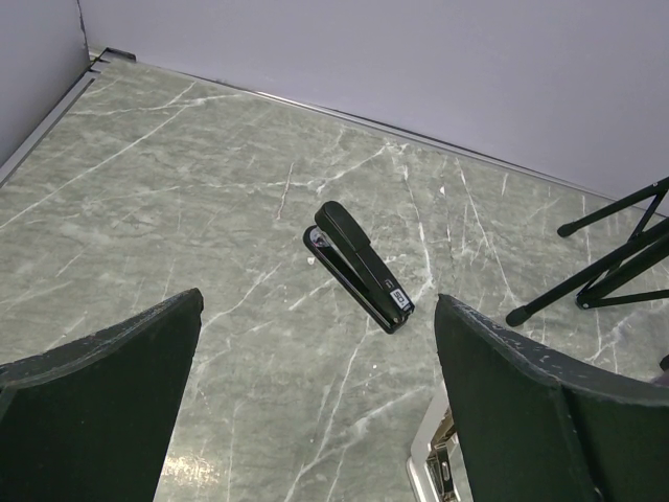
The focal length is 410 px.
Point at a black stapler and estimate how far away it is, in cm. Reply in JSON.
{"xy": [338, 241], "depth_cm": 43.4}
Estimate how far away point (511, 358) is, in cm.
8.7
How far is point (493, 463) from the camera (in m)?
0.09
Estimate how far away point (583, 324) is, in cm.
51.8
